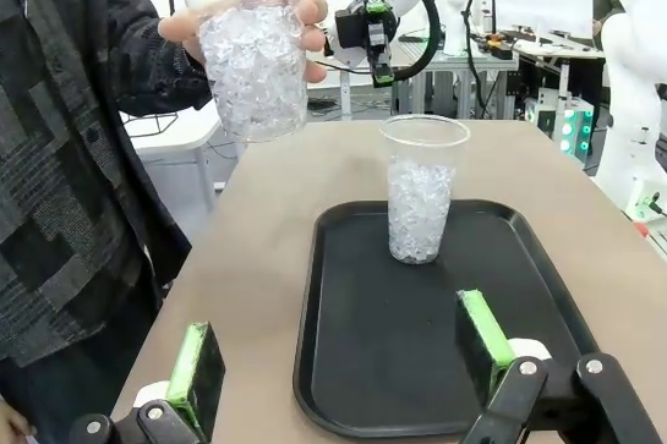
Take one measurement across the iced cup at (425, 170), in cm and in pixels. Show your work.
True size ≈ 15.8 cm
Edge pixels: (425, 115), (425, 262)
Apparent size = 262 - 115 = 147 px
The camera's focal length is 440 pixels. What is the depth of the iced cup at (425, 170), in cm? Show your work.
Depth = focal length × true size / apparent size = 440 × 15.8 / 147 = 47.3 cm
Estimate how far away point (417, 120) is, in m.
0.460
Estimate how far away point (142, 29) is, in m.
0.469
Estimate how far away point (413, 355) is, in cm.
35.8
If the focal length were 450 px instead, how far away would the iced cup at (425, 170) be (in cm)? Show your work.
Depth = focal length × true size / apparent size = 450 × 15.8 / 147 = 48.4 cm
